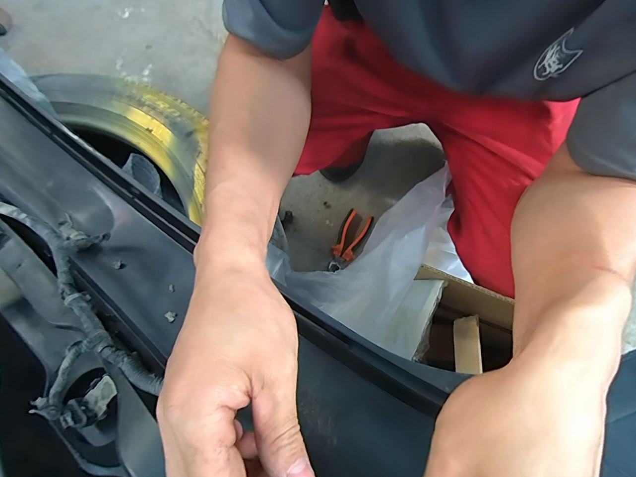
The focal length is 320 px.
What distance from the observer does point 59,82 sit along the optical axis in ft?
1.667

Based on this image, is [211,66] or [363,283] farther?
[211,66]

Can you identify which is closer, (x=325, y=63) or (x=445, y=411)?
(x=445, y=411)

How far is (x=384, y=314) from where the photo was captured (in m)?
0.345

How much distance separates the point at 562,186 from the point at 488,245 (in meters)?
0.115

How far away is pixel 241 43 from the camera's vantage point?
301 mm

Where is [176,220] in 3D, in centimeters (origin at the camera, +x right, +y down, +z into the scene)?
(-19.3, -2.4, 43.8)

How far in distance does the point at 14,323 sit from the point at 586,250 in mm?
580

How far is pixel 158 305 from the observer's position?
0.400 metres

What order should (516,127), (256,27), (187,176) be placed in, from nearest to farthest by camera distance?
(256,27)
(516,127)
(187,176)

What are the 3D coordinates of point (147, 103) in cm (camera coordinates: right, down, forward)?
(-26.8, -21.2, 50.5)

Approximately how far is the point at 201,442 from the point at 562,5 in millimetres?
340

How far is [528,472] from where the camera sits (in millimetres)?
143

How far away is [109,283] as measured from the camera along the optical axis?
16.65 inches

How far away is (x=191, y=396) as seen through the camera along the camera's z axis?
149 mm

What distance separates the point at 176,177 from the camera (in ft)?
1.562

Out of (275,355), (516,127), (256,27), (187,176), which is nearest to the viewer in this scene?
(275,355)

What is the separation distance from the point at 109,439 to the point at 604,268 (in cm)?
48.3

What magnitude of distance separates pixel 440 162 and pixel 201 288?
70.6 centimetres

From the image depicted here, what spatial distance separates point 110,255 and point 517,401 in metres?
0.470

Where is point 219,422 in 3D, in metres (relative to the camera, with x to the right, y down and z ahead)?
(-0.045, 0.085, 0.148)

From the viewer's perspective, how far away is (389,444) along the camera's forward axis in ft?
0.981
